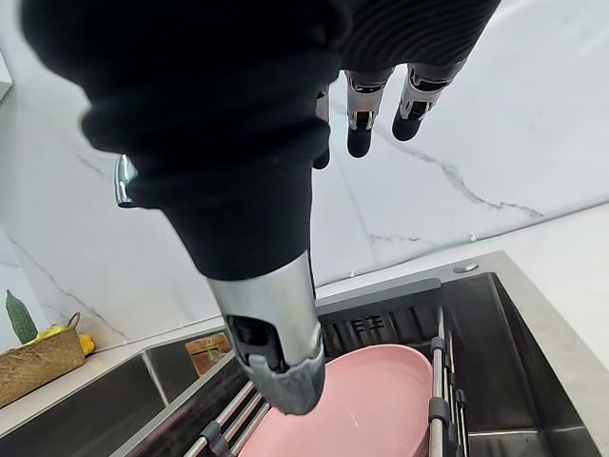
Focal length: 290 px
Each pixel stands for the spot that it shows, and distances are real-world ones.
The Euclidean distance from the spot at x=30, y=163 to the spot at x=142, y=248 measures 417 mm.
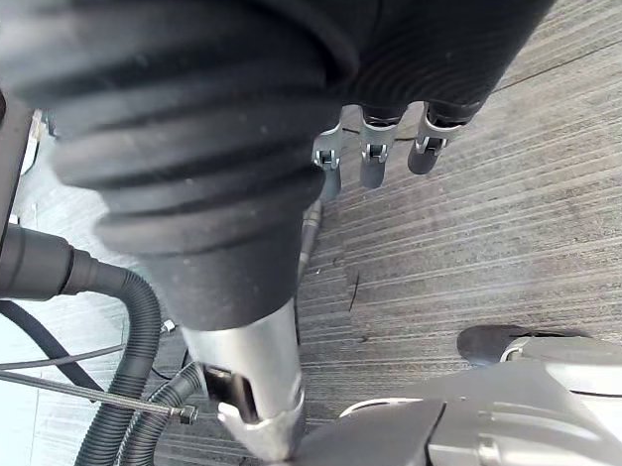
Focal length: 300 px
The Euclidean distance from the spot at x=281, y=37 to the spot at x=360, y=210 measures 677 mm.
